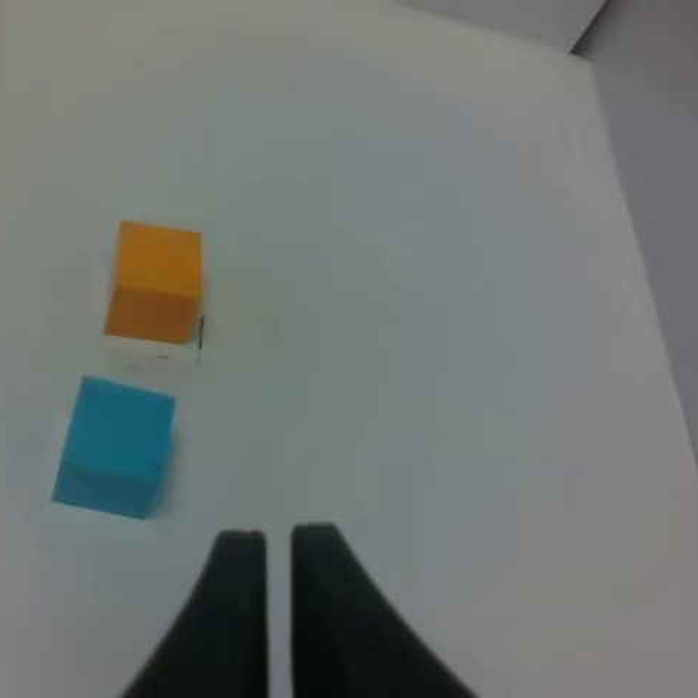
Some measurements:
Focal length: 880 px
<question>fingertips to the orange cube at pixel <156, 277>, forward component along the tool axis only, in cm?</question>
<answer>29.1 cm along the approach axis.</answer>
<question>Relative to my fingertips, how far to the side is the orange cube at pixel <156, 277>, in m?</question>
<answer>0.033 m to the left, more or less.</answer>
